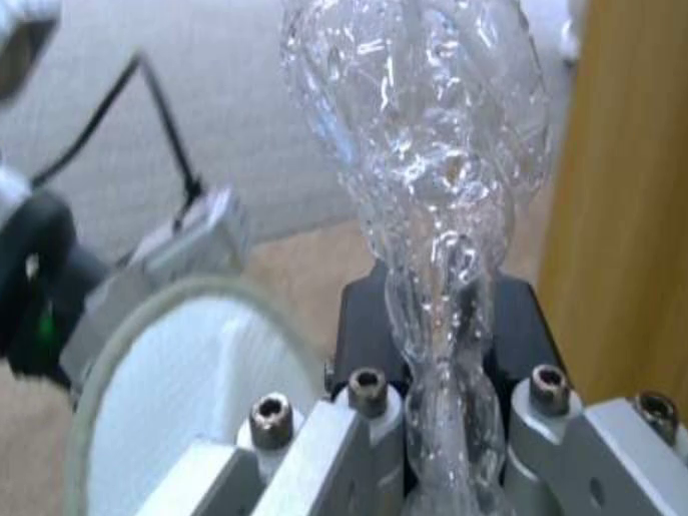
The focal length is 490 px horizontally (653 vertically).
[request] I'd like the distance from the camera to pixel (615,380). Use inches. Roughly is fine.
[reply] Roughly 20 in.
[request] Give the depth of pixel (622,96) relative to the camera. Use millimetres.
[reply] Looks like 350 mm.
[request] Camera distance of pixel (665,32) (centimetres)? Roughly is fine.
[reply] The depth is 34 cm.
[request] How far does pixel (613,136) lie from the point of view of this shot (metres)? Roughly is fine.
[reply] Roughly 0.36 m.
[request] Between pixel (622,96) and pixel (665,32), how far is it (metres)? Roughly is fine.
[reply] Somewhere around 0.04 m.
